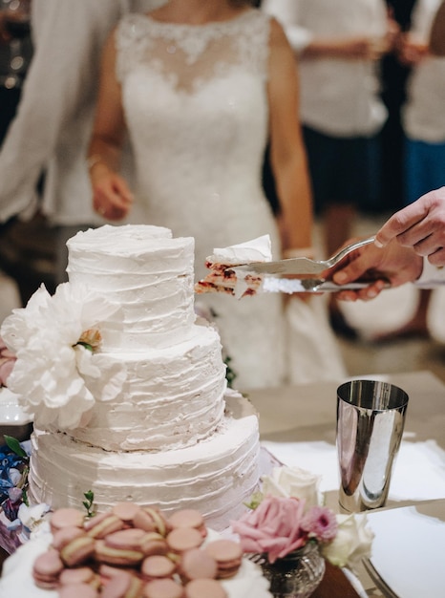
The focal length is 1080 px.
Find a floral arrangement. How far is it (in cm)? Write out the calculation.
Position in the image: (300, 522)
Endpoints: (248, 505), (370, 544)
Size in the image = √((370 - 248)² + (544 - 505)²) = 128 px
Physical size ≈ 13.4 cm
Distance from the camera = focal length × physical size / size in the image = 1080 × 13.4 / 128 = 113.1 cm
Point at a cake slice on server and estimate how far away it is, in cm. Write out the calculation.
Position in the image: (229, 270)
Endpoints: (199, 293), (270, 245)
Size in the image = √((270 - 199)² + (293 - 245)²) = 86 px
Physical size ≈ 11.2 cm
Distance from the camera = focal length × physical size / size in the image = 1080 × 11.2 / 86 = 140.7 cm
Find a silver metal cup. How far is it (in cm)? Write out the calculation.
Position in the image: (368, 440)
Endpoints: (360, 510), (373, 380)
Size in the image = √((373 - 360)² + (510 - 380)²) = 131 px
Physical size ≈ 16.1 cm
Distance from the camera = focal length × physical size / size in the image = 1080 × 16.1 / 131 = 132.7 cm
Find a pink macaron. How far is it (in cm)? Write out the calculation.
Position in the image: (116, 555)
Endpoints: (95, 551), (141, 560)
Size in the image = √((141 - 95)² + (560 - 551)²) = 47 px
Physical size ≈ 4.8 cm
Distance from the camera = focal length × physical size / size in the image = 1080 × 4.8 / 47 = 110.3 cm
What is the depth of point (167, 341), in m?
1.29
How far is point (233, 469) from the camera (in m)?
1.30
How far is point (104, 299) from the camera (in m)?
1.25
